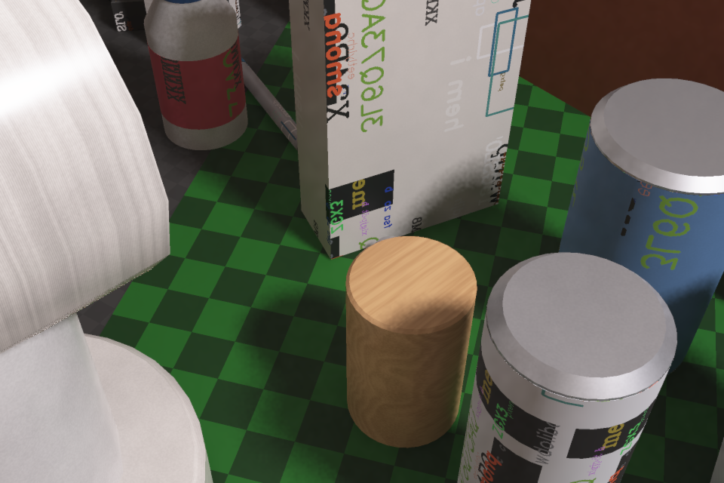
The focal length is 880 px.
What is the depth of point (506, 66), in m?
0.40
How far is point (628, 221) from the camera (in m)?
0.32
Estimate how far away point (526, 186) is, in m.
0.48
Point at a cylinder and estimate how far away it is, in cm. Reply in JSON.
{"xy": [407, 339], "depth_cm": 31.3}
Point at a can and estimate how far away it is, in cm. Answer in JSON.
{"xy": [655, 193], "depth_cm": 30.8}
